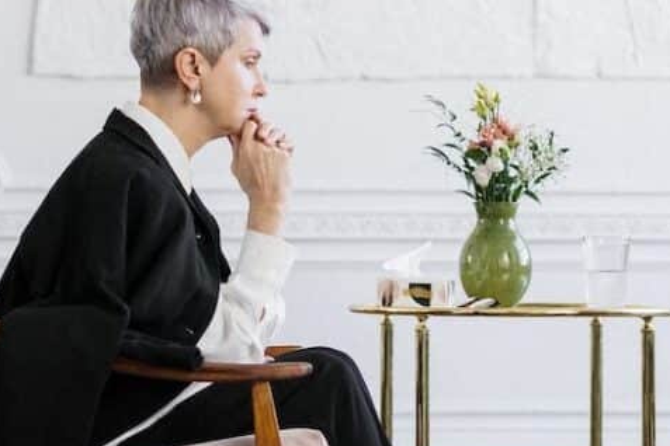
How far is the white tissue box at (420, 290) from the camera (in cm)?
316.8
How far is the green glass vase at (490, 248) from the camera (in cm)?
320.9
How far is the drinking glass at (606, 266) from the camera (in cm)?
319.5
